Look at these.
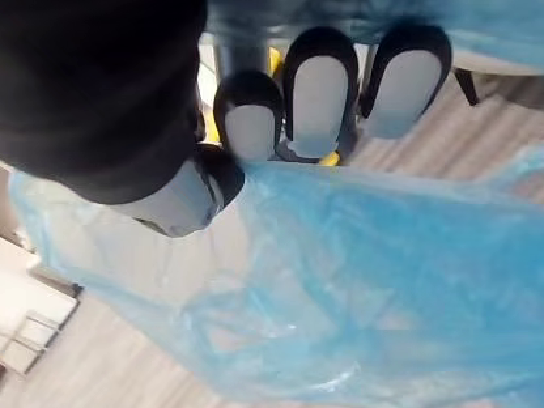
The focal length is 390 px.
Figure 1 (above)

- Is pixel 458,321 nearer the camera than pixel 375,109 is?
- No
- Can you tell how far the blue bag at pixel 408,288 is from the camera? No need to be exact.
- 14 cm
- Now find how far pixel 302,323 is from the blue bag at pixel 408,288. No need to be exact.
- 4 cm
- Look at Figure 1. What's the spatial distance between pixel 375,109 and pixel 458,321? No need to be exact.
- 9 cm
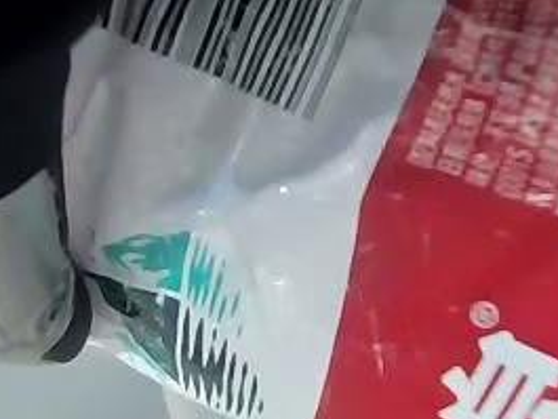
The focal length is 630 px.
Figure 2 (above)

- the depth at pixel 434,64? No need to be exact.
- 7 cm
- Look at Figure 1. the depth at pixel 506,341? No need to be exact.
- 15 cm
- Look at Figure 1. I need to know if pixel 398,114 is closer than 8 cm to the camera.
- No
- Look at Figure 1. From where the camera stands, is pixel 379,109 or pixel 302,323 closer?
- Pixel 379,109
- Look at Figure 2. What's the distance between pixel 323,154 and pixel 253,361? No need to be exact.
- 3 cm
